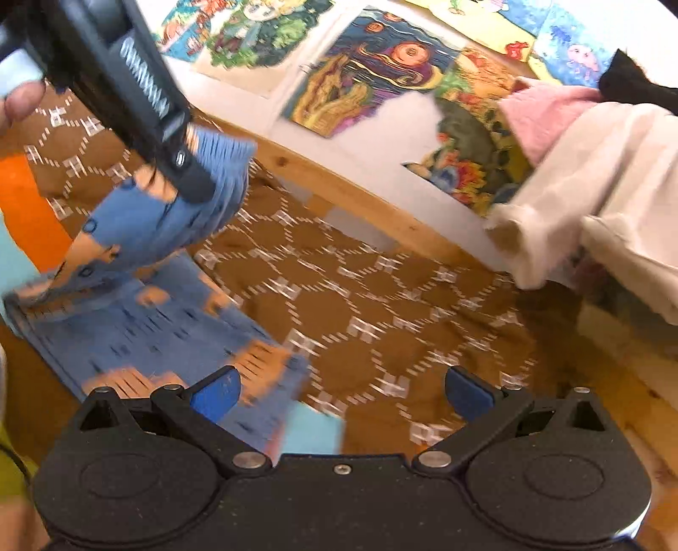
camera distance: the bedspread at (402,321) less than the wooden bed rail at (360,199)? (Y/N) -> Y.
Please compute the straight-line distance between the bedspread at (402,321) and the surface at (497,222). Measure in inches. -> 7.4 in.
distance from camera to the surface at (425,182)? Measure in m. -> 0.598 m.
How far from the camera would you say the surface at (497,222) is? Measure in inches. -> 15.2 in.
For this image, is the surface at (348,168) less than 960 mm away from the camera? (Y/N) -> Y.
